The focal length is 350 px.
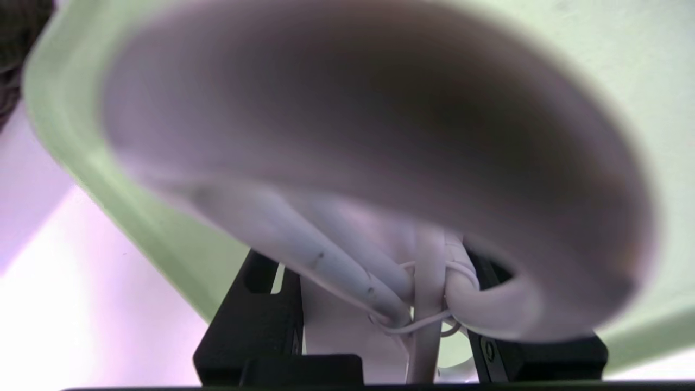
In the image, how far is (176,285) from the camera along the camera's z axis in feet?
0.65

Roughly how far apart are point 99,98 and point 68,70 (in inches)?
1.10

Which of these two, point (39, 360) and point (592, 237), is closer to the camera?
point (592, 237)

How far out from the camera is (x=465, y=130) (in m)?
0.18

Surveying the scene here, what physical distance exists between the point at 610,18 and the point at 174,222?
0.683 feet

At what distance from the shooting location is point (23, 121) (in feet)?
0.62

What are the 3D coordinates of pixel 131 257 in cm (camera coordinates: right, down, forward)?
(-12.7, 3.5, 20.4)

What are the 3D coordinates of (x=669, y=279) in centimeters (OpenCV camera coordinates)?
(13.3, 3.4, 14.3)

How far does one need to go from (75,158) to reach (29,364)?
0.19 m

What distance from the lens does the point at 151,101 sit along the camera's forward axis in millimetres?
224

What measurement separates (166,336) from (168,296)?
0.106ft

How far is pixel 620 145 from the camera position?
0.557ft

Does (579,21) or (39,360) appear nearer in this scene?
(579,21)

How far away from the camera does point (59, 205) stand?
0.20 meters

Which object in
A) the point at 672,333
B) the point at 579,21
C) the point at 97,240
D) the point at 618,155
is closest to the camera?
the point at 579,21

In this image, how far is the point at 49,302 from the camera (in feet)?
0.77

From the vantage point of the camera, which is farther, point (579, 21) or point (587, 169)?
point (587, 169)

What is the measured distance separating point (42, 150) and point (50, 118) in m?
0.03

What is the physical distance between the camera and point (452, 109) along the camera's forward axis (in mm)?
177

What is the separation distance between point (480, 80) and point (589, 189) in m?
0.08

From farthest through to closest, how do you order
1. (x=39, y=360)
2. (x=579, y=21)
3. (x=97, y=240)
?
(x=39, y=360), (x=97, y=240), (x=579, y=21)

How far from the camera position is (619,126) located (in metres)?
0.15

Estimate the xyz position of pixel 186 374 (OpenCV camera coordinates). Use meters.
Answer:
(-0.105, 0.116, 0.228)
